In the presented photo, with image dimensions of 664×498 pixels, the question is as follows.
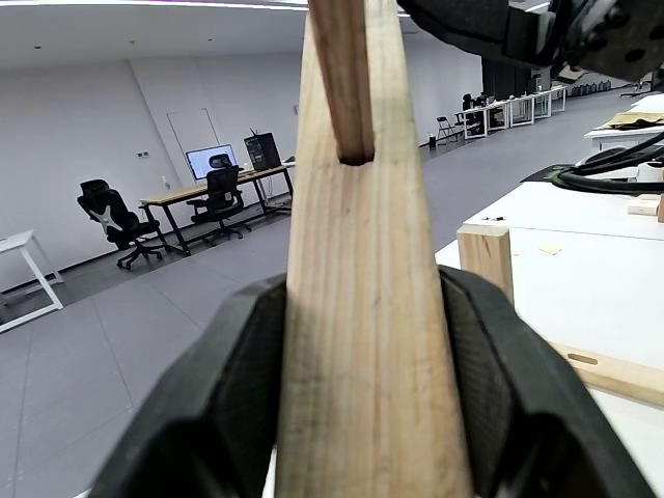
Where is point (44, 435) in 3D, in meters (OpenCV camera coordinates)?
(-1.313, 0.739, 1.344)

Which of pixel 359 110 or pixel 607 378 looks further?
pixel 607 378

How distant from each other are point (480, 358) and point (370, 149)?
0.222ft

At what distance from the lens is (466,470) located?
66 millimetres

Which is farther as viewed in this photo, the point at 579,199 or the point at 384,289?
the point at 579,199

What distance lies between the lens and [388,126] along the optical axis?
0.339ft

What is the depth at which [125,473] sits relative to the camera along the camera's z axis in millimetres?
48

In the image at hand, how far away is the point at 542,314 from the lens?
31.0 centimetres

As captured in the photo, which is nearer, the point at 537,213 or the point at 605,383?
the point at 605,383

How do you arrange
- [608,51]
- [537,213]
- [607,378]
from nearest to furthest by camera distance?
[608,51]
[607,378]
[537,213]

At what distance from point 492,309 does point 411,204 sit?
0.124 ft

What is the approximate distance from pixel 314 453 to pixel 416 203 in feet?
0.228

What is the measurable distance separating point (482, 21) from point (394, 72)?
0.102 meters

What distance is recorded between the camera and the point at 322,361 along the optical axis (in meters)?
0.077

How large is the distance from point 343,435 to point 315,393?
1.1 centimetres

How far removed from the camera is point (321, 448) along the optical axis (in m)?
0.069

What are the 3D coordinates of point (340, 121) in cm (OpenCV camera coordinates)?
(-0.1, -4.1, 8.9)

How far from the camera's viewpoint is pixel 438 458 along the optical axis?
0.065m

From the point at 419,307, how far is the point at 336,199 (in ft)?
0.136

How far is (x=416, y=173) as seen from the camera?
0.097 meters

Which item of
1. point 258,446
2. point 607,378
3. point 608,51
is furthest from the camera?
point 607,378

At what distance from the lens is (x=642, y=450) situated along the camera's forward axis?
18.7 cm

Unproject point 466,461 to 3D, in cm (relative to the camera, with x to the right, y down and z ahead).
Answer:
(2.5, 4.1, 6.6)
